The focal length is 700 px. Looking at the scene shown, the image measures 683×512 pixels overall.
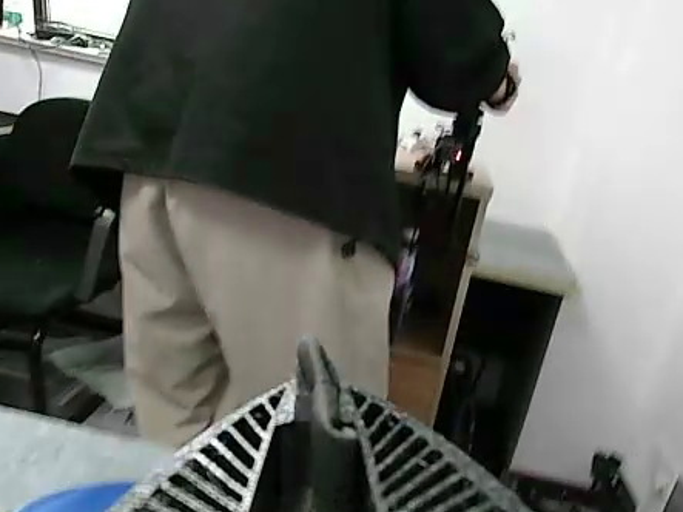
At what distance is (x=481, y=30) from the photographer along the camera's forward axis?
2.372 ft

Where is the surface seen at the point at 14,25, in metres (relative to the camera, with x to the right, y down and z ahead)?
(-0.922, -0.650, 2.024)

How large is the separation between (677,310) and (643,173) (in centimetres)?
31.5

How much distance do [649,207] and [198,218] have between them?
1.173m

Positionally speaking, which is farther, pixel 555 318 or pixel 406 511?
pixel 555 318

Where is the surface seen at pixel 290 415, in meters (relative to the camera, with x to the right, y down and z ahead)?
(-0.008, 0.026, 0.116)

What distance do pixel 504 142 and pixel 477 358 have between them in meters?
0.498

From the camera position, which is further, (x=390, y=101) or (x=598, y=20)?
(x=598, y=20)

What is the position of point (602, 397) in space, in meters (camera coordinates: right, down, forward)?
(0.620, 0.336, 1.656)

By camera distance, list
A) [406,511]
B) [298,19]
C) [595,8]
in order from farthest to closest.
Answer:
1. [595,8]
2. [298,19]
3. [406,511]

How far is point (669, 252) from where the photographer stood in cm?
153.9

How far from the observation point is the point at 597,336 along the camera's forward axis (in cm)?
163.0

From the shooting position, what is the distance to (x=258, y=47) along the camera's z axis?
0.637 meters

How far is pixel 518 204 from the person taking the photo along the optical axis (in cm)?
163.2

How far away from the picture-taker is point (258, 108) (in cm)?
64.4

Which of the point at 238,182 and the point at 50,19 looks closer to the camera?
the point at 238,182

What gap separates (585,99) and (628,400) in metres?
0.703

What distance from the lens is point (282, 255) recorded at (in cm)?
69.8

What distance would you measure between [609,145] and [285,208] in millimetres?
1111

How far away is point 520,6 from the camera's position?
1536mm

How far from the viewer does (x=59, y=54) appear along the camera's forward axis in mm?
1984

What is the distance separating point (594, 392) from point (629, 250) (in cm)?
35.2

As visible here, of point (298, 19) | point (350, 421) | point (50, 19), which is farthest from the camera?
point (50, 19)
